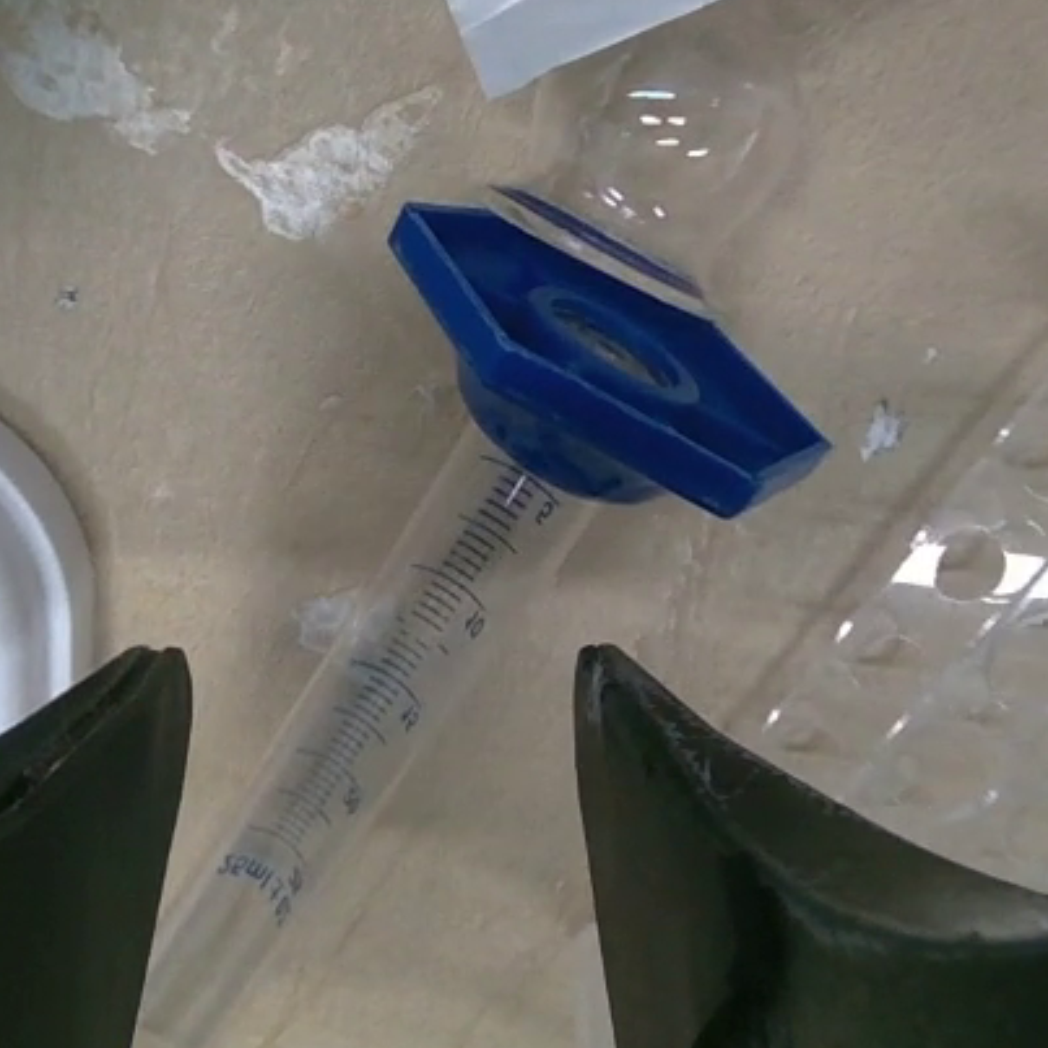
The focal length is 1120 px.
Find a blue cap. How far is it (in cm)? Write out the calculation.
Pixel: (615, 388)
Edges: (424, 300), (792, 482)
Size in pixels = sqrt((792 - 424)^2 + (482 - 300)^2) = 411 px
Physical size: about 4.4 cm
Depth = focal length * physical size / size in pixels = 1120 * 4.4 / 411 = 12.0 cm
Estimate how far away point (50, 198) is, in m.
0.157
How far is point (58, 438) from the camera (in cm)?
17.0
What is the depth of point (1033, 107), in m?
0.143
